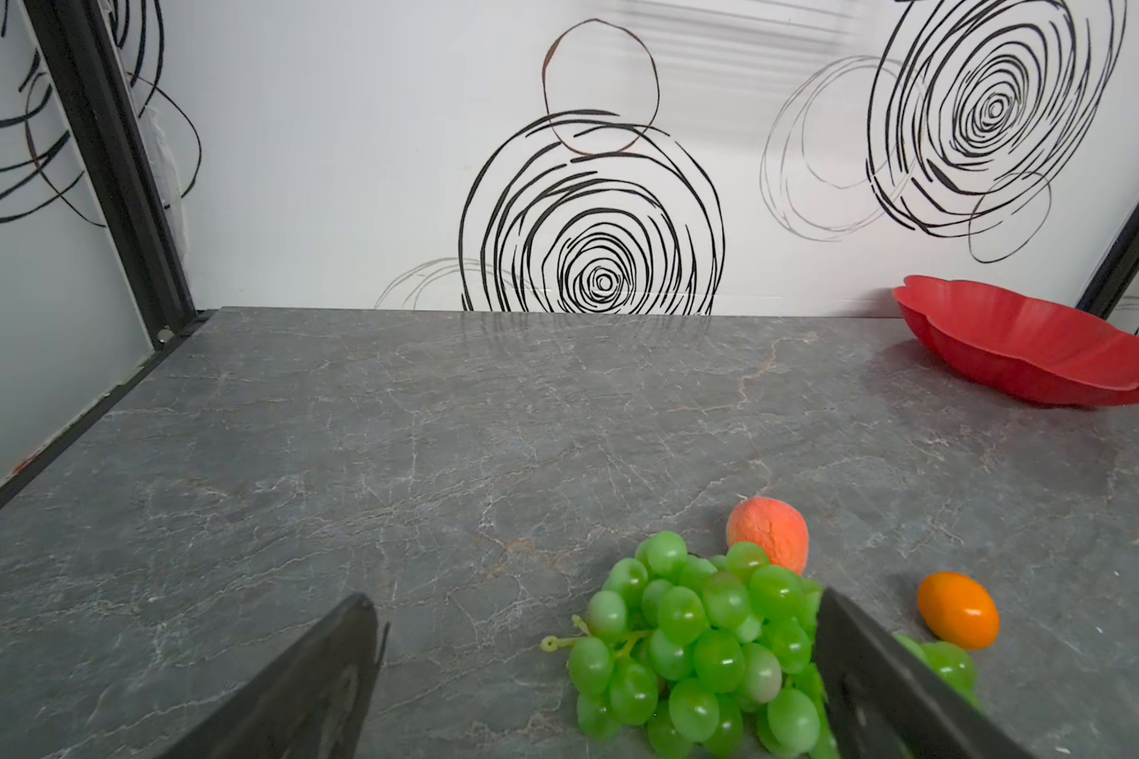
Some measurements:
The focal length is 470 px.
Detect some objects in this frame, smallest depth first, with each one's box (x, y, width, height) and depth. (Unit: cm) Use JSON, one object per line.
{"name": "green grape bunch", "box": [541, 531, 438, 228], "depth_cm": 18.1}
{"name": "small orange fruit", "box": [918, 572, 82, 78], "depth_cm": 22.9}
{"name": "small orange fruit", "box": [726, 497, 83, 77], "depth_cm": 24.1}

